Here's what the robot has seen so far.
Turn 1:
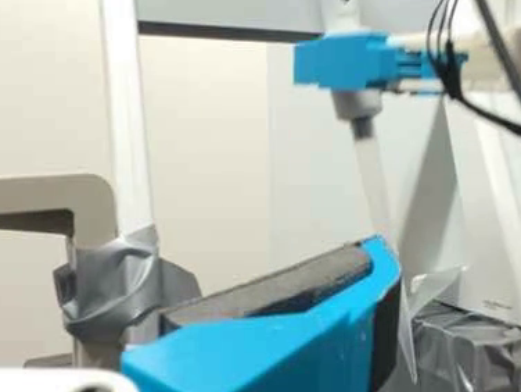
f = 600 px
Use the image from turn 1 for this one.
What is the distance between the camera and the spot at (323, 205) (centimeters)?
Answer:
67 cm
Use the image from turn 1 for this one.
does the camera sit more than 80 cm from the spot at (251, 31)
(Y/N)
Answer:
N
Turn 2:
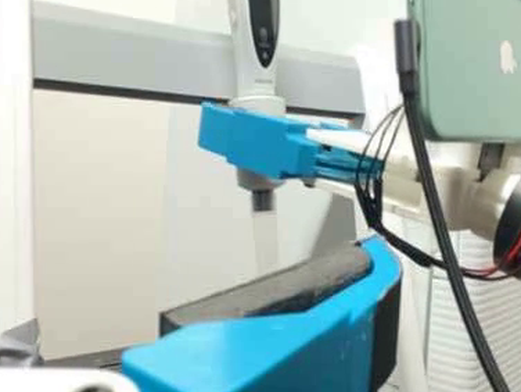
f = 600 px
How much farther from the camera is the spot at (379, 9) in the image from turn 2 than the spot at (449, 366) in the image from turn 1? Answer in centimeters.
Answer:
8 cm
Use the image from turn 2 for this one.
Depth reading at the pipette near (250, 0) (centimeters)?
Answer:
40 cm
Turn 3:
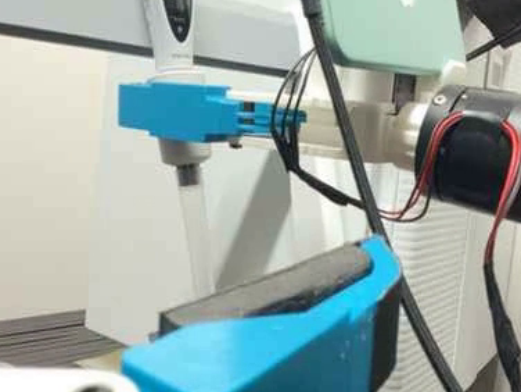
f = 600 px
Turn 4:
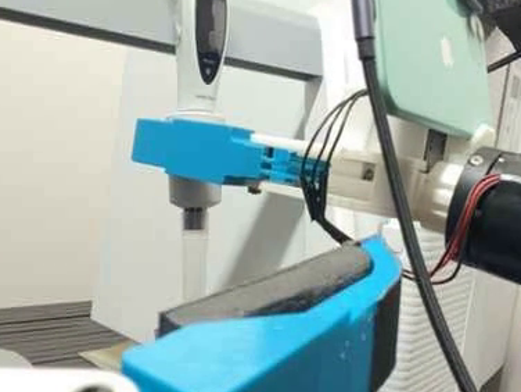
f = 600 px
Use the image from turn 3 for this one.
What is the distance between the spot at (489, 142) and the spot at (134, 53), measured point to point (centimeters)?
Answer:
24 cm
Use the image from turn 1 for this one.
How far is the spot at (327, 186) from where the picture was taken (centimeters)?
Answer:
66 cm
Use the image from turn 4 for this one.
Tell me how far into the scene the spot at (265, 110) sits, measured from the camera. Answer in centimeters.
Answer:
56 cm
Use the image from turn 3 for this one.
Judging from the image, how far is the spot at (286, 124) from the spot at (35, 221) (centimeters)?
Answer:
66 cm
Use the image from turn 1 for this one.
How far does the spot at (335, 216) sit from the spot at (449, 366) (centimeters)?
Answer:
25 cm
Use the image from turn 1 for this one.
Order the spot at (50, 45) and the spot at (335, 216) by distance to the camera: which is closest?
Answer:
the spot at (335, 216)
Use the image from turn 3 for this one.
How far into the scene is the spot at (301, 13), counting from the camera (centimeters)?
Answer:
48 cm
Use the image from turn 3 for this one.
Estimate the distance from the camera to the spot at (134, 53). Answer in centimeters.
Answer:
41 cm
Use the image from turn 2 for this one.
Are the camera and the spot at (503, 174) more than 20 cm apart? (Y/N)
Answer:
Y
